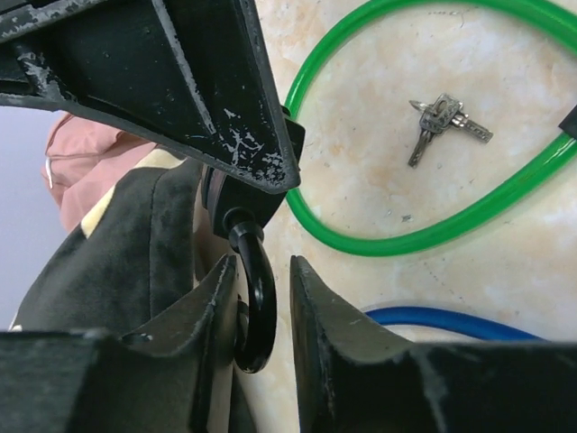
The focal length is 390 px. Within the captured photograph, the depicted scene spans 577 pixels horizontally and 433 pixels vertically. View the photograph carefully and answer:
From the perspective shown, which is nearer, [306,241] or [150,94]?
[150,94]

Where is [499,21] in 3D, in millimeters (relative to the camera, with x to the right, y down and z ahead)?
(119, -110, 225)

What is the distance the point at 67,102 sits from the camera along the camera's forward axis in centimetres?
10.6

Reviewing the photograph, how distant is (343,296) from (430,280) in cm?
7.3

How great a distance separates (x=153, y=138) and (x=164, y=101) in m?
0.013

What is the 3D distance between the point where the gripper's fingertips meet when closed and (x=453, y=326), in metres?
0.137

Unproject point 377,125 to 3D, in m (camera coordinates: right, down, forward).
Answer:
(0.063, -0.065, 0.285)

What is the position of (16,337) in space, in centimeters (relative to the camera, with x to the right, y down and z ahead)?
(-2.4, 1.1, 3.3)

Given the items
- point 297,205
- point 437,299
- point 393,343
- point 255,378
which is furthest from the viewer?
point 255,378

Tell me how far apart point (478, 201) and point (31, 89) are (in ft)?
0.699

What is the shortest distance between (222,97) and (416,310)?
0.187m

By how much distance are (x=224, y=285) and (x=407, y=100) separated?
0.675 ft

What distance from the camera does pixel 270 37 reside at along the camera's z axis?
0.382m

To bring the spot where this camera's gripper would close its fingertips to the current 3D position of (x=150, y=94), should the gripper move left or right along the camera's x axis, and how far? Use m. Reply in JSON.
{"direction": "left", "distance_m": 0.033}

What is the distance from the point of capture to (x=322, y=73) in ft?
1.074

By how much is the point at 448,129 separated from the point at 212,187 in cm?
16.1

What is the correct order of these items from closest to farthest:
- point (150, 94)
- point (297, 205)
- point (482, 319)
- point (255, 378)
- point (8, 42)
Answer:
point (8, 42)
point (150, 94)
point (482, 319)
point (297, 205)
point (255, 378)

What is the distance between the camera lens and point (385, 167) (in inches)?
10.94

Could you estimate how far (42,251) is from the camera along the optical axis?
0.619 m

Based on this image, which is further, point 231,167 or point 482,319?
point 482,319

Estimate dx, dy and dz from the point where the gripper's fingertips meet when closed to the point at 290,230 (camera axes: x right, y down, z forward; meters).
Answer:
(0.011, -0.007, 0.201)

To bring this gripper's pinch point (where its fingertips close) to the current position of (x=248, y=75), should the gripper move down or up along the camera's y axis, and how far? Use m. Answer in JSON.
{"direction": "up", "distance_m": 0.063}

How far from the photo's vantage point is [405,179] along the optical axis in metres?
0.266

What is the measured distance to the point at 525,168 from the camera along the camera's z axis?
20.0 centimetres

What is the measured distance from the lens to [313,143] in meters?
0.332

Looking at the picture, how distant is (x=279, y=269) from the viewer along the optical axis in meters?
0.357

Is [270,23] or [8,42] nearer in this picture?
[8,42]
